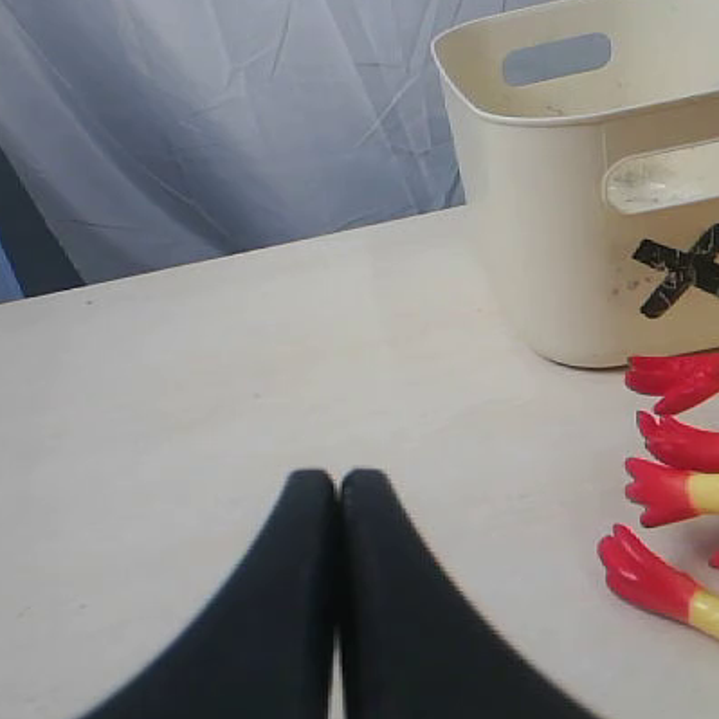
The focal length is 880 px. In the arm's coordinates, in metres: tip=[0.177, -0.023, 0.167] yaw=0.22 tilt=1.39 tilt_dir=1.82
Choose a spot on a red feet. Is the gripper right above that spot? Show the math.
Red feet: pixel (640, 577)
Going straight down, the gripper lands: below the image
Offset right in the image ≈ 0.081 m
Offset up in the image ≈ 0.137 m
Image right, in the arm's axes = (cos(yaw), sin(yaw)) = (cos(0.22), sin(0.22)) = (0.976, 0.218)
Image up, in the arm's axes = (-sin(yaw), cos(yaw)) = (-0.218, 0.976)
Move = offset right × image right + offset up × image up = 0.081 × (0.976, 0.218) + 0.137 × (-0.218, 0.976) = (0.049, 0.151) m
Goal = tip + move = (0.177, -0.023) + (0.049, 0.151) = (0.226, 0.128) m
Distance to move = √(0.049² + 0.151²) = 0.159 m
Lined up (within 0.02 m)? 0.159 ≥ 0.02, so no
